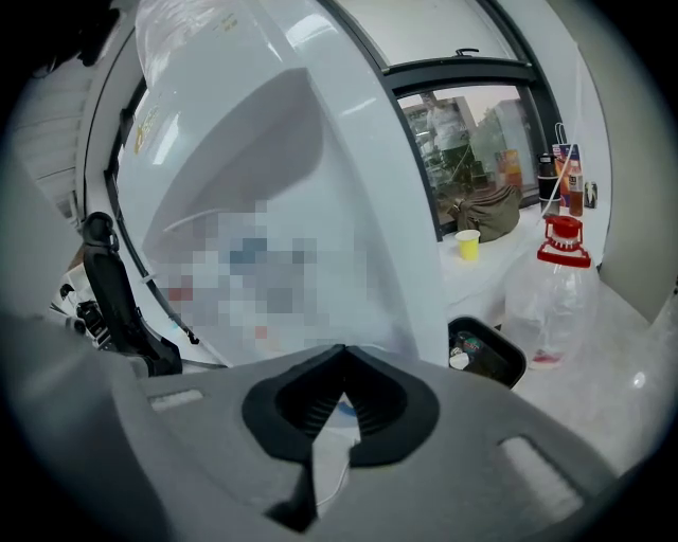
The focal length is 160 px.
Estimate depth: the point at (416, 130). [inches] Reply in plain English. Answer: Estimated at 19.0in.
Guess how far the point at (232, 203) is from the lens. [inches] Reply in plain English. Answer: Roughly 4.0in from the viewpoint.
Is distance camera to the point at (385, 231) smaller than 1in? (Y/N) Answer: N
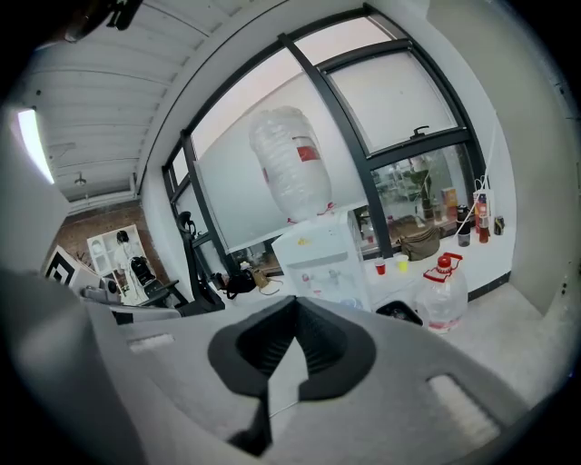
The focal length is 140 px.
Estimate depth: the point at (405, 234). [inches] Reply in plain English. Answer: Estimated at 33.0in.
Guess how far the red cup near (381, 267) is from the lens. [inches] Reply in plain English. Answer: Roughly 28.9in from the viewpoint.
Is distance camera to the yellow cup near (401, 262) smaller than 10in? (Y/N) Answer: N
